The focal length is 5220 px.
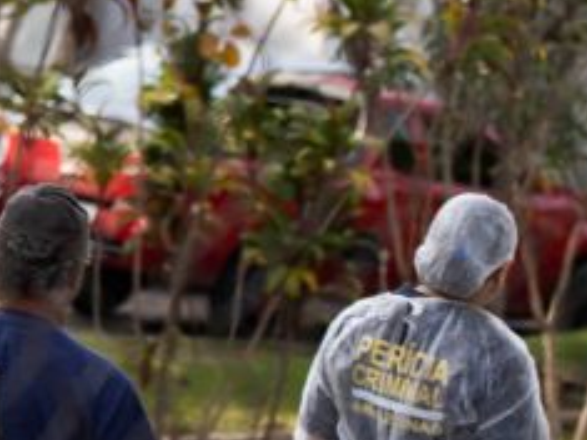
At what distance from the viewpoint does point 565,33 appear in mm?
19121

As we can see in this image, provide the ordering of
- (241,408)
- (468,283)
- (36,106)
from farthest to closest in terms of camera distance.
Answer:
1. (241,408)
2. (36,106)
3. (468,283)

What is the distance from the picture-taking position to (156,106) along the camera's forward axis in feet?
56.7

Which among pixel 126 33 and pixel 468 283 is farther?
pixel 126 33

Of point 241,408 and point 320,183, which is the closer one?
point 320,183

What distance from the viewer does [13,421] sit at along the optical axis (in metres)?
9.69

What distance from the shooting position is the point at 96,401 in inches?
383

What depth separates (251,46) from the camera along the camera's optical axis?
74.0 ft

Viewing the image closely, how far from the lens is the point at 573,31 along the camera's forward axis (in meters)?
19.1

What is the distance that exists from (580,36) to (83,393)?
9520 mm

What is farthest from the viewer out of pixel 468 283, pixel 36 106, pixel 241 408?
pixel 241 408

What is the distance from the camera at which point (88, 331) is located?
24.3 m

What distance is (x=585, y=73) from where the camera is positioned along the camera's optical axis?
1998 cm

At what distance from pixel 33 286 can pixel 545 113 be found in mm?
9471

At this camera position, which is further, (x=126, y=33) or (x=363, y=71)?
(x=126, y=33)

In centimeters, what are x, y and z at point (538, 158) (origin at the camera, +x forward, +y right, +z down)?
(1936, 91, -23)

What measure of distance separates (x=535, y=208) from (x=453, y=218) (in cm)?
1242

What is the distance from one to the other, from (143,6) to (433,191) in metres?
2.39

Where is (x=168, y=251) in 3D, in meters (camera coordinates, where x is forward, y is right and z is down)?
(18.15, -0.43, 0.11)

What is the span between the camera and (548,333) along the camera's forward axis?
63.9 ft

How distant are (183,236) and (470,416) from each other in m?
7.22

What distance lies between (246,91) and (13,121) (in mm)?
1033

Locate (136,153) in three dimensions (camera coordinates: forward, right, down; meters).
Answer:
(17.54, -0.53, -0.22)
